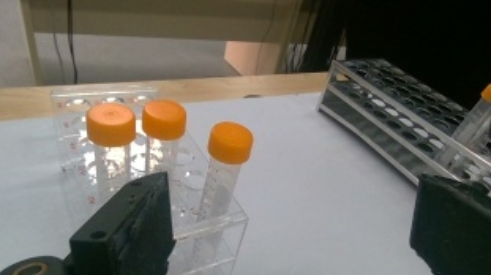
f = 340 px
Give me the range from the camera to the orange cap at (111, 120). Answer: 0.148 m
Could you tell me the width of the orange cap at (111, 120)? Answer: 0.019 m
